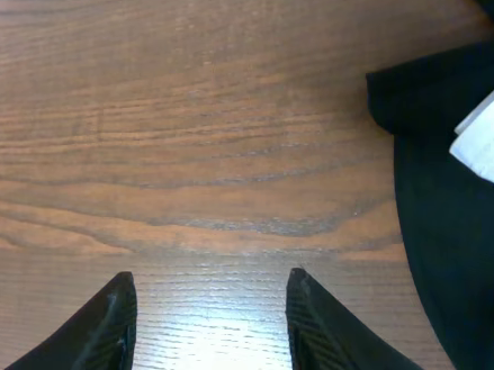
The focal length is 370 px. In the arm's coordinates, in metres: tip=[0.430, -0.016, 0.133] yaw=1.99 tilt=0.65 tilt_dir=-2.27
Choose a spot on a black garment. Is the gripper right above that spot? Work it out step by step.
Black garment: at (493, 283)
Spot straight below the gripper: (281, 254)
Offset right in the image ≈ 0.109 m
Offset up in the image ≈ -0.011 m
Image right, in the arm's axes = (cos(yaw), sin(yaw)) = (cos(1.99), sin(1.99)) = (-0.407, 0.913)
Image up, in the arm's axes = (-sin(yaw), cos(yaw)) = (-0.913, -0.407)
Move = offset right * image right + offset up * image up = 0.109 * (-0.407, 0.913) + (-0.011) * (-0.913, -0.407) = (-0.034, 0.104) m
Goal = tip + move = (0.430, -0.016) + (-0.034, 0.104) = (0.396, 0.088) m
Distance to move = sqrt((-0.034)^2 + 0.104^2) = 0.109 m
Lined up (within 0.02 m)? 0.109 >= 0.02, so no
